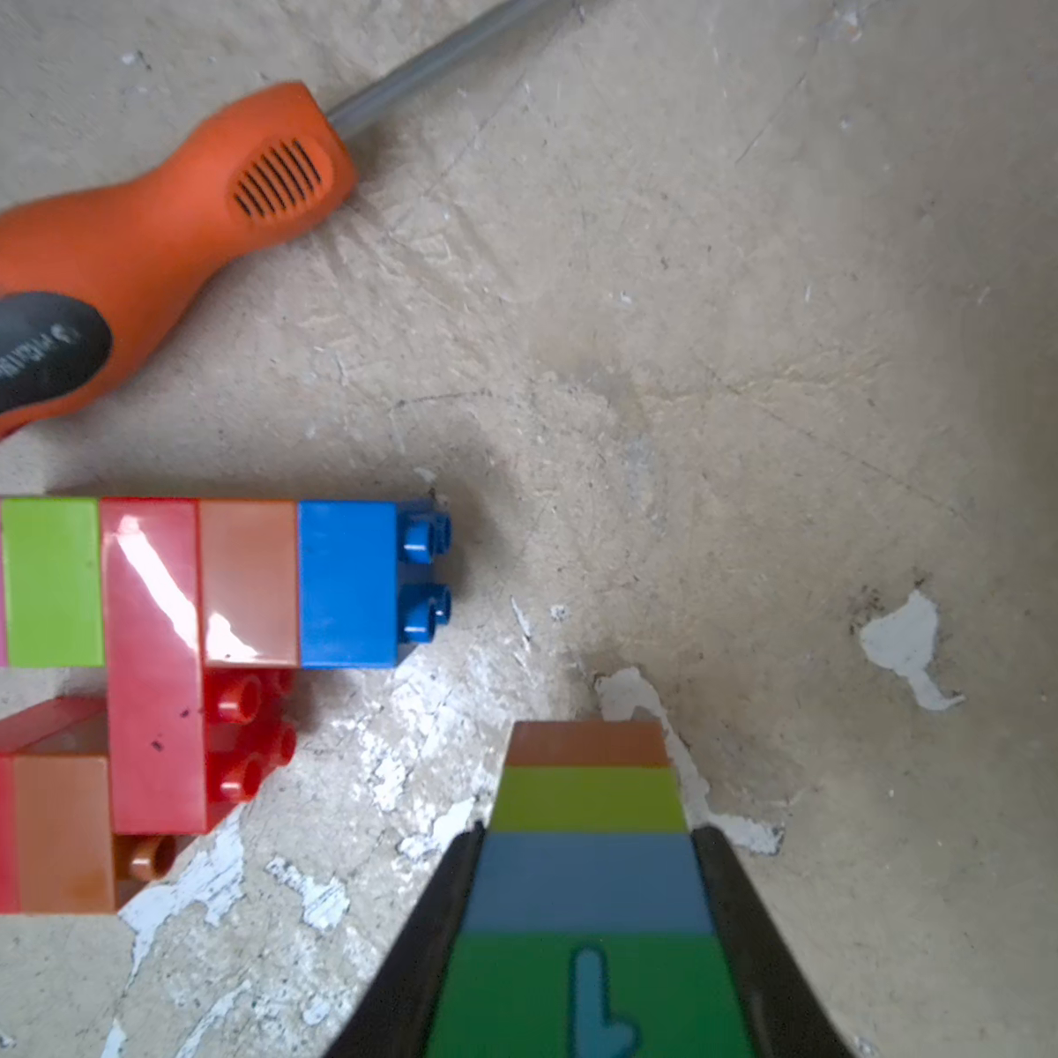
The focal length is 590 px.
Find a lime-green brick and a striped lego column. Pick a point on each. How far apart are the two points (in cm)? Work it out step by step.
Lime-green brick: pixel (50, 526), depth: about 11.5 cm
Striped lego column: pixel (585, 964), depth: about 6.5 cm
Offset in the image plane: about 11.3 cm
Depth offset = 11.5 - 6.5 = 5.0 cm
Straight-line distance = sqrt(offset in the image plane^2 + depth offset^2) = sqrt(11.3^2 + 5.0^2) = 12.4 cm
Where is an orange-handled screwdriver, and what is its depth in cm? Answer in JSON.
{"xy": [33, 314], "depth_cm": 11.4}
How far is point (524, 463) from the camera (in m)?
0.147
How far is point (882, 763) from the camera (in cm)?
15.4
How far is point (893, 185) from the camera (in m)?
0.145
